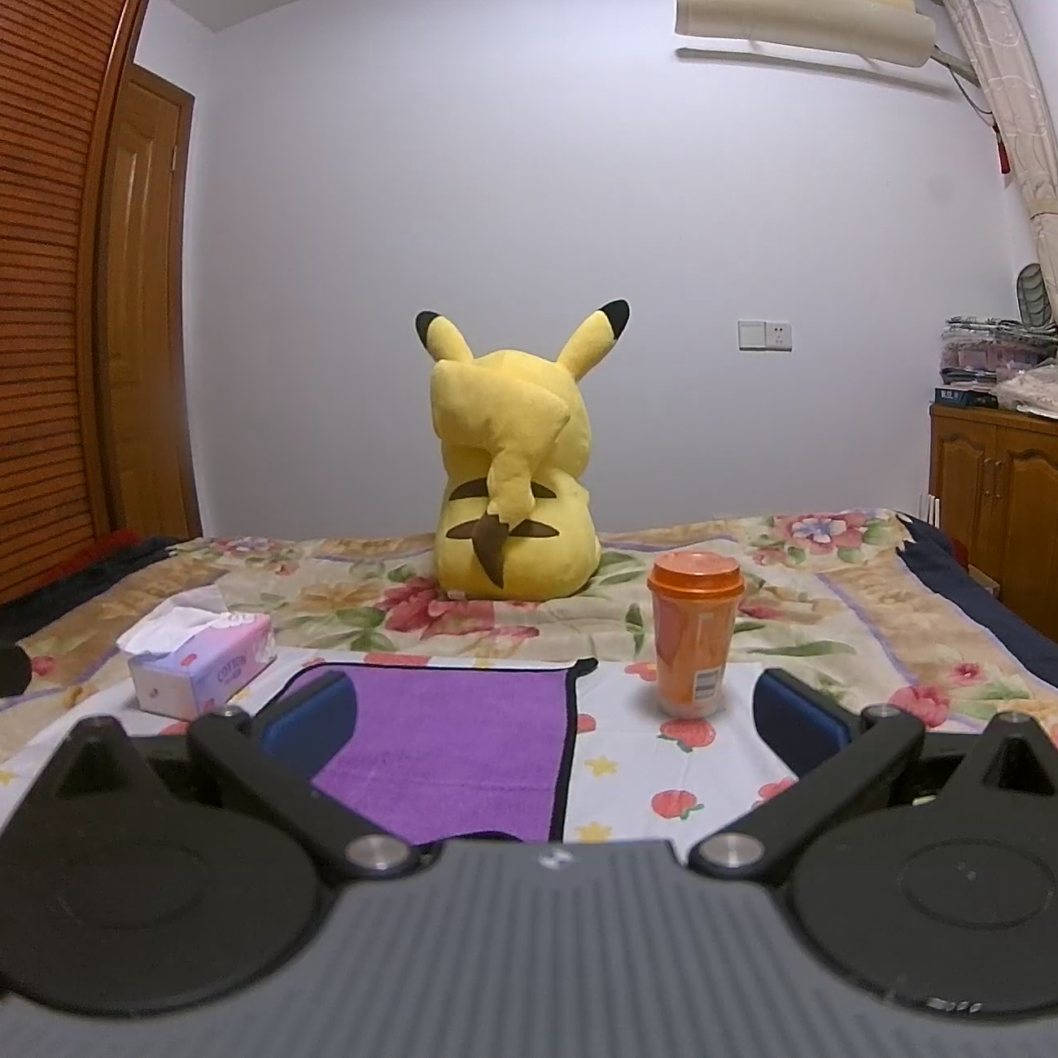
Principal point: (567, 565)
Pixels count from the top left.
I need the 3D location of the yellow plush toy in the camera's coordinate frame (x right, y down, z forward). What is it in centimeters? (-6.1, -0.2, 82.7)
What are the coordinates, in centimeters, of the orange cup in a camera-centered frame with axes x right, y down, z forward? (11.0, 4.3, 47.5)
